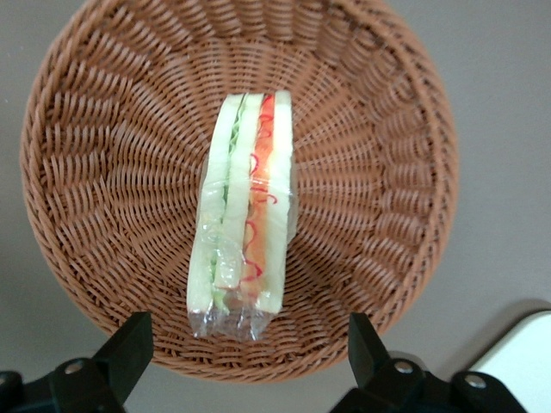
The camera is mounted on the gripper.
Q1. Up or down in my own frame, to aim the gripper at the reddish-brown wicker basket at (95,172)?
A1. up

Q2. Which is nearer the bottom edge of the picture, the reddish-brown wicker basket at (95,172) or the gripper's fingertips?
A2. the gripper's fingertips

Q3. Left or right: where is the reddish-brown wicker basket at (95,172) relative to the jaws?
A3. left

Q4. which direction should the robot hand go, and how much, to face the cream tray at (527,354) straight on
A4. right: 0.238 m, down: 0.099 m

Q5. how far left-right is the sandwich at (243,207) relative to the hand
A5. left: 0.006 m

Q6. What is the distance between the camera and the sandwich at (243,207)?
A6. around 0.177 m

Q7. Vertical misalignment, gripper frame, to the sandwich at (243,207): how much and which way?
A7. up: 0.051 m

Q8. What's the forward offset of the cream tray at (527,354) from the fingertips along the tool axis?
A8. around 0.120 m

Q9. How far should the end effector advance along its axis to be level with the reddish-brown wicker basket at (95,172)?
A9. around 0.112 m

